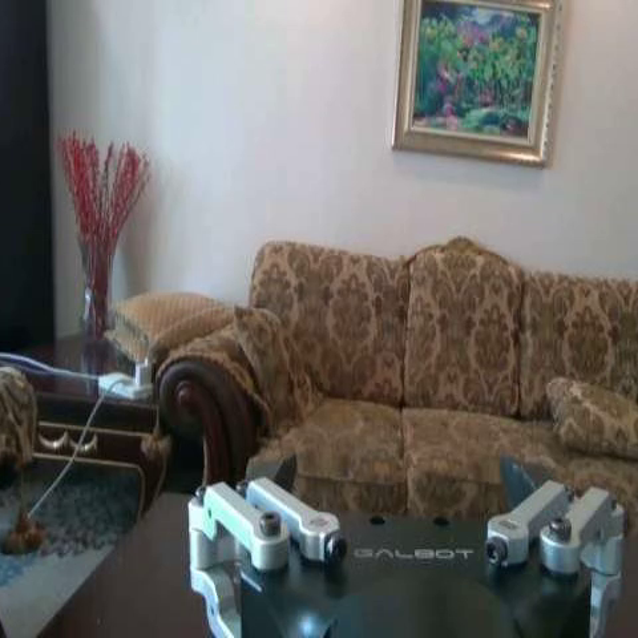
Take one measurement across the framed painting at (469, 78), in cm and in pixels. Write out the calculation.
Real size ≈ 79.0 cm
Opposite edges: (398, 74), (556, 83)
Size in pixels = sqrt((556 - 398)^2 + (83 - 74)^2) = 158 px
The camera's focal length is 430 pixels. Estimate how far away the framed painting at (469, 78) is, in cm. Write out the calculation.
Distance from the camera = focal length * real size / size in pixels = 430 * 79.0 / 158 = 215.0 cm
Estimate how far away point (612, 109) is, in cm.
217.2
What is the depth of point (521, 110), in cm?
217.8
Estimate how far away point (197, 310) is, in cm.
191.6
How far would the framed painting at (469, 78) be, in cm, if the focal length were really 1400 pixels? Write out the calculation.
Distance from the camera = focal length * real size / size in pixels = 1400 * 79.0 / 158 = 700.0 cm
